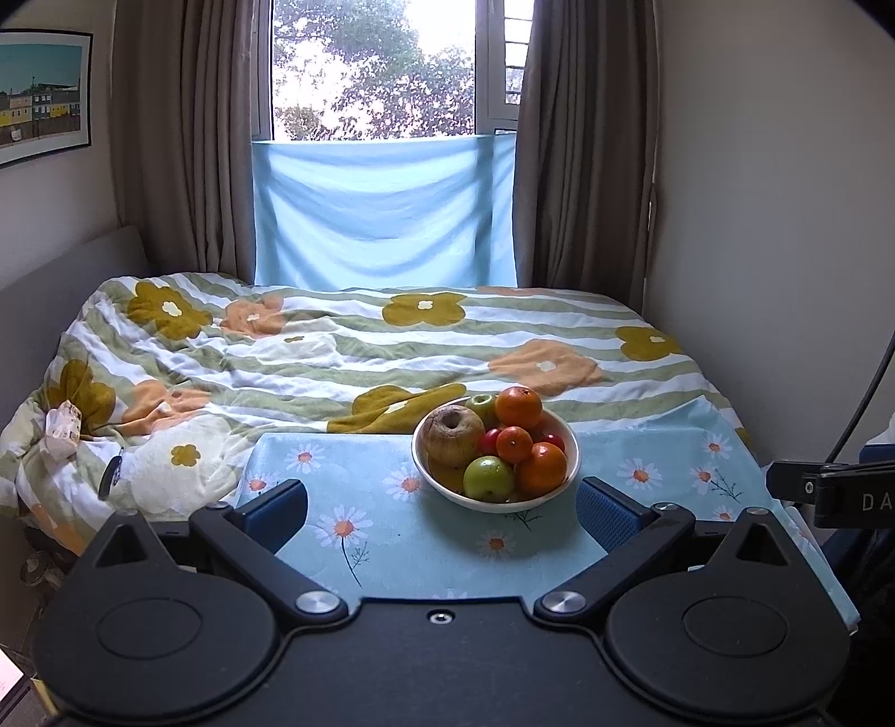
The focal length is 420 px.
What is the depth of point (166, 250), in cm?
142.0
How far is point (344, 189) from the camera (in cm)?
155.3
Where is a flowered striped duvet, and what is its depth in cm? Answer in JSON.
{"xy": [314, 358], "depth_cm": 109.7}
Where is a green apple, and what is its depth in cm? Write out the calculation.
Position in the image: (488, 476)
Opposite edges: (462, 479), (514, 479)
Size in the image = 514 - 462 = 52 px
Actual size ~ 5.4 cm
Distance from the camera = focal length * actual size / size in the image = 420 * 5.4 / 52 = 43.6 cm
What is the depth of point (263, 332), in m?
1.247
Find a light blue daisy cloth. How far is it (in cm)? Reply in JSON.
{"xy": [358, 504], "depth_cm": 45.1}
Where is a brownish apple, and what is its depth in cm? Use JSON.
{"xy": [452, 429], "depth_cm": 46.7}
